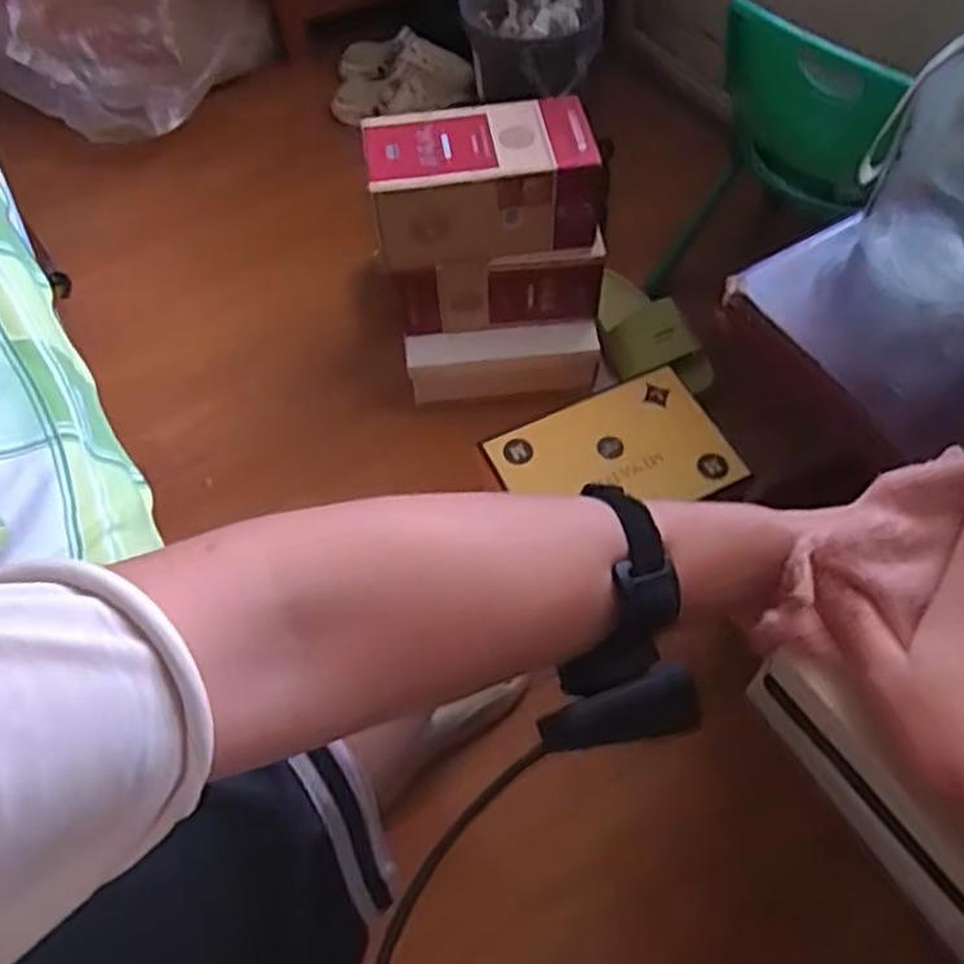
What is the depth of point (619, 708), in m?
0.354
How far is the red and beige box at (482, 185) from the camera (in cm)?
105.0
